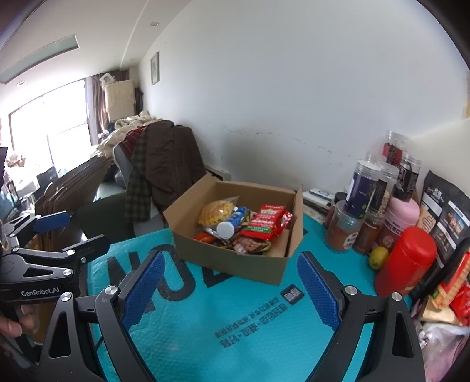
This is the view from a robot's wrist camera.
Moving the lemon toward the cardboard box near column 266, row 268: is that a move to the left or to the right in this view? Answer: left
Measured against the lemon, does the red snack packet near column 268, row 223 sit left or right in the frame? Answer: left
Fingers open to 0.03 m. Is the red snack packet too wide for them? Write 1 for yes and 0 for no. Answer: 1
